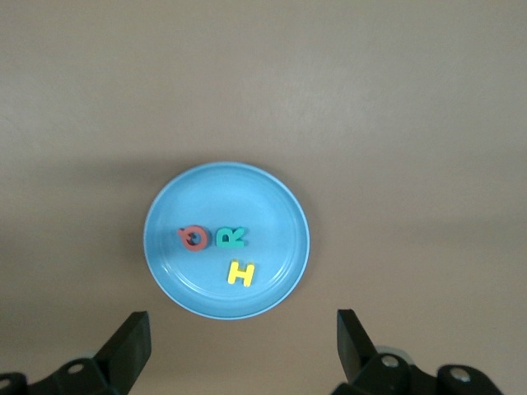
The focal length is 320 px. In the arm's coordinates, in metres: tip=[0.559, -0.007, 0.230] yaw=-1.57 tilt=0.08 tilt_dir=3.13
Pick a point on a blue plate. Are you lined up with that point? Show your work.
Blue plate: pixel (272, 205)
Going straight down, the gripper lands at: (254, 210)
Offset right in the image ≈ 0.021 m
Offset up in the image ≈ 0.006 m
Image right, in the arm's axes = (cos(yaw), sin(yaw)) = (cos(-1.57), sin(-1.57)) = (0.001, -1.000)
Image up, in the arm's axes = (-sin(yaw), cos(yaw)) = (1.000, 0.001)
Move = offset right × image right + offset up × image up = 0.021 × (0.001, -1.000) + 0.006 × (1.000, 0.001) = (0.006, -0.021) m
Target = tip + move = (0.559, -0.007) + (0.006, -0.021) = (0.565, -0.028) m
Distance to move = √(0.006² + (-0.021)²) = 0.022 m
Lined up (within 0.02 m)? 0.022 ≥ 0.02, so no
